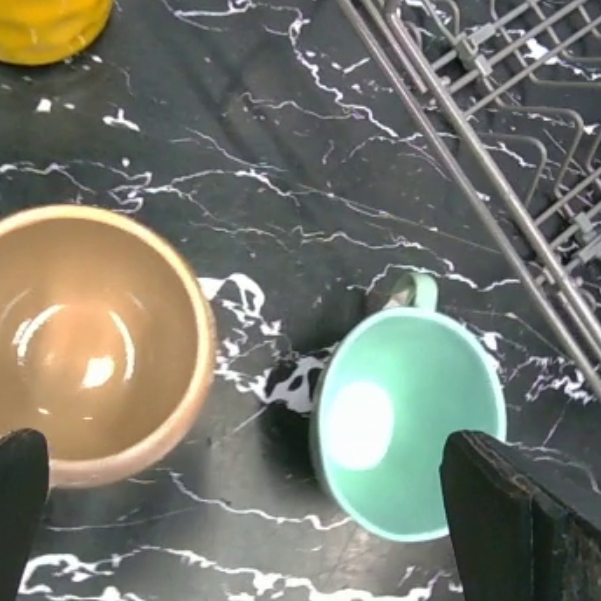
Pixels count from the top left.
(1) Which side is the pale teal ceramic cup @ (411, 379) on compared to the dish rack @ (538, 60) in the image, right or left? Return JSON.
Solution: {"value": "left"}
(2) In the camera image, which side of the yellow cup @ (23, 0) is the gripper on: left or right? Return JSON.
Solution: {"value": "right"}
(3) depth relative to the camera, the dish rack @ (538, 60) vs the yellow cup @ (23, 0): farther or closer? Return JSON.
Solution: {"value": "farther"}
(4) Would moving the gripper ahead by 15 cm carry its fingertips past the pale teal ceramic cup @ (411, 379)? Return JSON.
Solution: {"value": true}
(5) As seen in the frame, should the yellow cup @ (23, 0) be carried up or down to reach the pale teal ceramic cup @ (411, 379)? Return JSON.
Solution: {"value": "down"}
(6) For the pale teal ceramic cup @ (411, 379) to reach the dish rack @ (538, 60), which vertical direction in the image does it need to move? Return JSON.
Solution: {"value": "up"}
